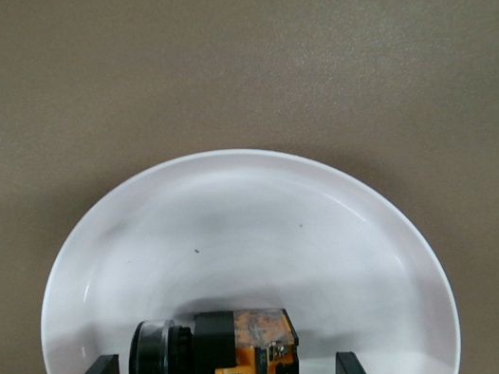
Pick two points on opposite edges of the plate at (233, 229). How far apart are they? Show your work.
Real size ≈ 17.5 cm
Opposite edges: (41, 329), (443, 271)
Size in pixels = √((443 - 41)² + (329 - 271)²) = 406 px
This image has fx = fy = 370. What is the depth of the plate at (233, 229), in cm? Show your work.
Depth = focal length × real size / size in pixels = 370 × 17.5 / 406 = 15.9 cm
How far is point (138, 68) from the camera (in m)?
0.155
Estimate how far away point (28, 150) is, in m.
0.166
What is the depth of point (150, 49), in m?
0.152
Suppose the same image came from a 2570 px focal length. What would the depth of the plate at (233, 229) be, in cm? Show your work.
Depth = focal length × real size / size in pixels = 2570 × 17.5 / 406 = 110.8 cm
